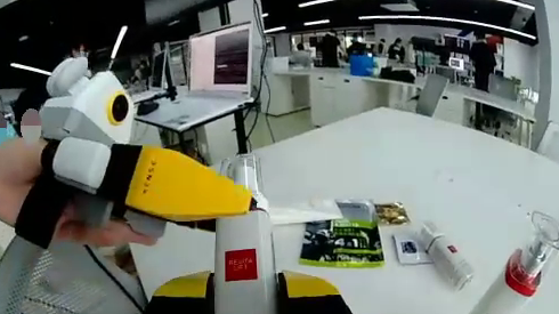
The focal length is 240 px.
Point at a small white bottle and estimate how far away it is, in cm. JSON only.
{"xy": [245, 278], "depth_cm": 9.9}
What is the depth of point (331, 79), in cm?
266.1
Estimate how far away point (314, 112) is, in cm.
308.4
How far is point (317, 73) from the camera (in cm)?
280.9
